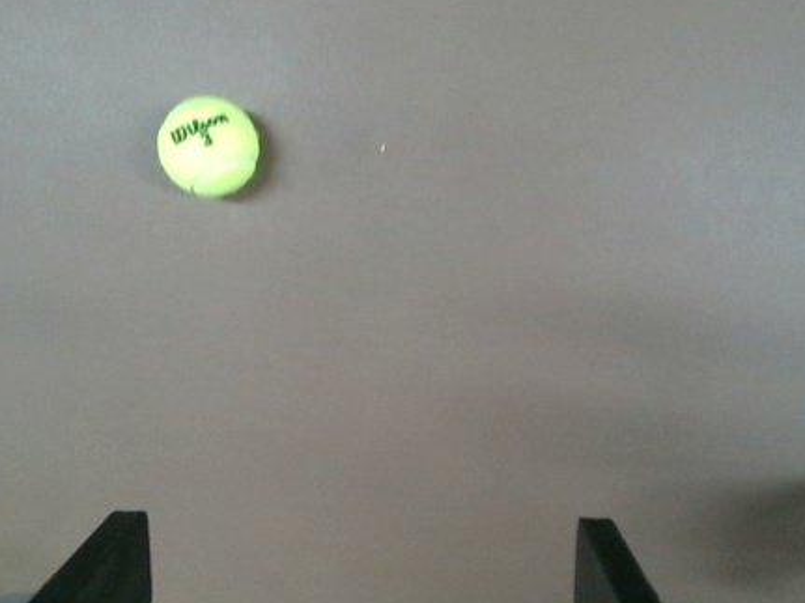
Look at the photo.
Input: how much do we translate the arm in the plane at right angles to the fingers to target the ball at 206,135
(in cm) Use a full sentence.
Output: Centering the claw on the ball at 206,135 means moving it 12.5 centimeters left and 13.3 centimeters up.
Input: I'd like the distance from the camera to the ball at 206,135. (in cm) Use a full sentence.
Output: The distance from the camera to the ball at 206,135 is 48.2 centimeters.
